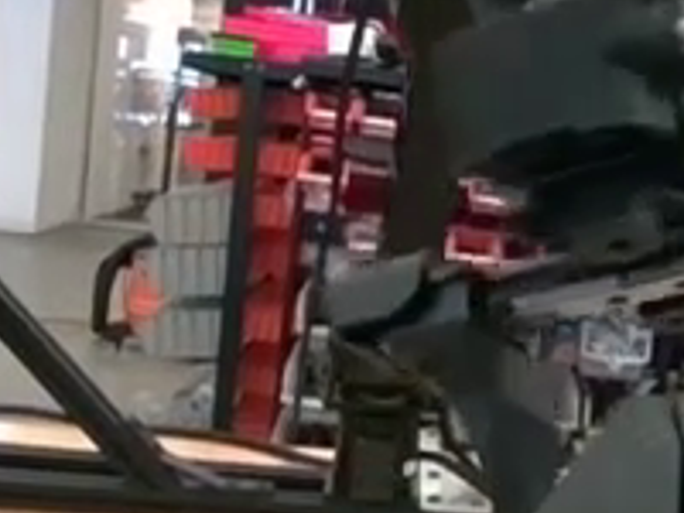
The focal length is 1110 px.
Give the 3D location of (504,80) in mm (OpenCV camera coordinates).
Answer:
(40, -43, 265)

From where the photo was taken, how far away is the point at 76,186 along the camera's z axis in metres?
5.099

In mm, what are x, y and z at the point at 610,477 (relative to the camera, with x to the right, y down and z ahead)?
(20, 17, 82)

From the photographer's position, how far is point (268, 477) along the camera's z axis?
0.781m

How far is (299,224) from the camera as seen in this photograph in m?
2.542

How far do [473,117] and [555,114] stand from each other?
0.022 m

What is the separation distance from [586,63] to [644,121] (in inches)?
0.79

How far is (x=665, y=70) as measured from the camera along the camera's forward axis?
0.869 ft

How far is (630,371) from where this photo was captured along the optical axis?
7.283ft

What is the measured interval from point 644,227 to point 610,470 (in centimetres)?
21.4

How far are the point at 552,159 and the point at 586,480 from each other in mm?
203

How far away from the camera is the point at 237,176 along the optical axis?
2.554 metres

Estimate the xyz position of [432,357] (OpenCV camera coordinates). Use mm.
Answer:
(27, 28, 312)

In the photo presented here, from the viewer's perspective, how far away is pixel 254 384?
262.3cm

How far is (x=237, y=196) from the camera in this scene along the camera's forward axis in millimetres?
2555

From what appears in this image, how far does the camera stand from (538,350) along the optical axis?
32.4cm
